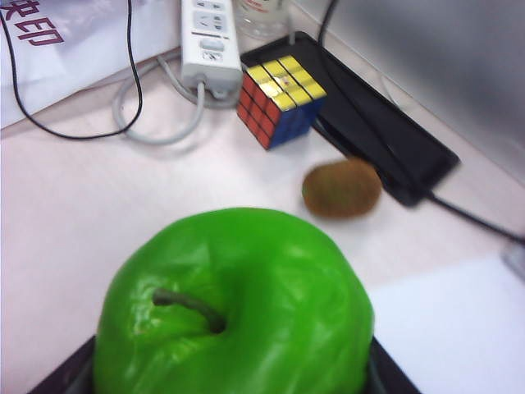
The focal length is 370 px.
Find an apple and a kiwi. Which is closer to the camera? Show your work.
Apple: at (234, 308), depth ≈ 8.8 cm
Kiwi: at (342, 189), depth ≈ 30.4 cm
Compare the depths: 8.8 < 30.4
Closer to the camera: apple
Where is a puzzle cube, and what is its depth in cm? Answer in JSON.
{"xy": [278, 98], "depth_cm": 32.8}
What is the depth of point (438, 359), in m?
0.292
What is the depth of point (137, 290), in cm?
8.8
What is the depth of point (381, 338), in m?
0.292
